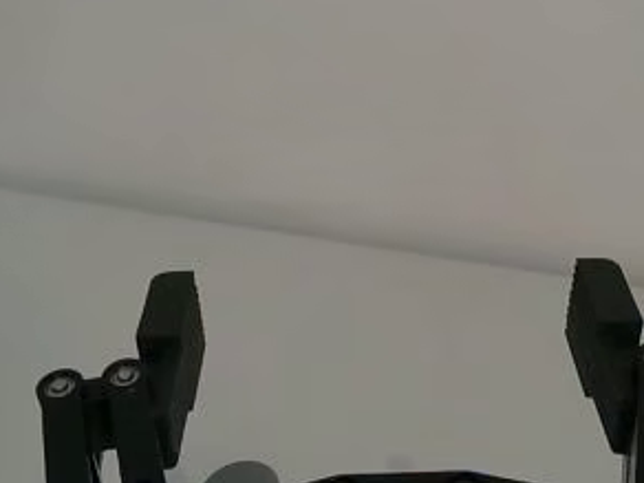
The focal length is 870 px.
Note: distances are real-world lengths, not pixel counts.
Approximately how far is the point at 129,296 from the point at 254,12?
14.7cm

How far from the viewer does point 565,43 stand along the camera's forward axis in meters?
0.379

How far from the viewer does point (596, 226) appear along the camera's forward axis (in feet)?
1.377

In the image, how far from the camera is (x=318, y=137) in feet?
1.438

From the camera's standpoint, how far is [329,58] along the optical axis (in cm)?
41.5

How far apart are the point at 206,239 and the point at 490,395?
15.0 cm

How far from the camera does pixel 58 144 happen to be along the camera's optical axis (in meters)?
0.480

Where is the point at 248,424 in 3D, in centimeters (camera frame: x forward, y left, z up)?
(33.1, 2.7, -6.8)

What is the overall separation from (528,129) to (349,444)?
17.6 centimetres

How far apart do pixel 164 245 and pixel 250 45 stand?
4.21 inches

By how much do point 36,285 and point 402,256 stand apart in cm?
16.4

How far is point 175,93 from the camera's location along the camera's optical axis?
0.448 meters

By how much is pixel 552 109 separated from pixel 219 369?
0.192 m

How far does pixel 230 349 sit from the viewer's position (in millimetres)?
357

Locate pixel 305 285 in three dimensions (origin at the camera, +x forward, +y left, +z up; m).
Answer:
(0.382, 0.007, -0.019)

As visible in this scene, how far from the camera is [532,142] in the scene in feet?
1.344

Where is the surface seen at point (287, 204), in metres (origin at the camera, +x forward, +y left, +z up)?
(0.458, 0.018, 0.020)

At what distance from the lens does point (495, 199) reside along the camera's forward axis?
428 mm
